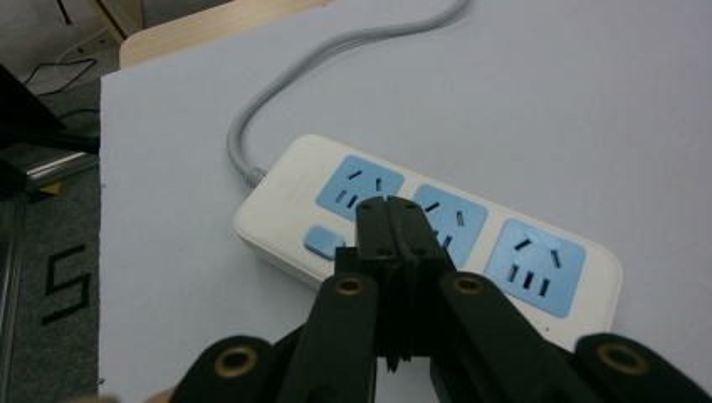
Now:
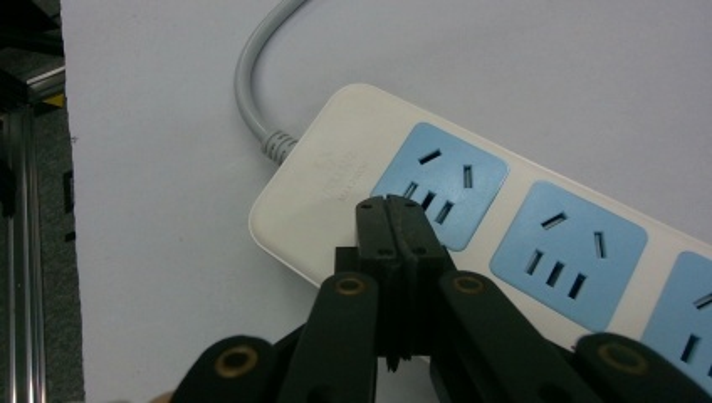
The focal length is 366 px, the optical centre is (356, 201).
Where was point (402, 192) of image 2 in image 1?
[336, 196]
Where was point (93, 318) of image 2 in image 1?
[109, 310]
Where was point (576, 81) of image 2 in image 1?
[461, 132]
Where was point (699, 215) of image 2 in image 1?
[541, 211]
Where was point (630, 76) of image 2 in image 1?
[495, 128]
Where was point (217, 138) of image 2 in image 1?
[213, 180]
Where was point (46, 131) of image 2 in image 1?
[38, 217]
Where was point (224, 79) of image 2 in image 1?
[219, 141]
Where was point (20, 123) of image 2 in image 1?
[14, 210]
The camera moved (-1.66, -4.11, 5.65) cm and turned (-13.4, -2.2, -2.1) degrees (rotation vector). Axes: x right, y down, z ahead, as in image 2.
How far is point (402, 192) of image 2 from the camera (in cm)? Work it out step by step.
In image 1: (336, 196)
Lens distortion: small
With the camera's turn undone = (336, 196) rotated by (13.4, 2.2, 2.1) degrees = (352, 108)
Disparity in y = 108 - 192 = -84 px
Pixels from centre = 108 - 201 = -93 px
Depth = (focal length × move down - pixels from centre × move ahead) / disparity = (366 × (-4.11) - (-93) × 5.65) / (-84) = (-1504.26 - (-525.45)) / (-84) = -978.81 / (-84) = 11.7 cm
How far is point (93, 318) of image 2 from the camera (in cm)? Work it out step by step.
In image 1: (109, 310)
Lens distortion: small
With the camera's turn undone = (109, 310) rotated by (13.4, 2.2, 2.1) degrees = (135, 212)
Disparity in y = 212 - 318 = -106 px
Pixels from centre = 212 - 201 = 11 px
Depth = (focal length × move down - pixels from centre × move ahead) / disparity = (366 × (-4.11) - 11 × 5.65) / (-106) = (-1504.26 - 62.15) / (-106) = -1566.41 / (-106) = 14.8 cm
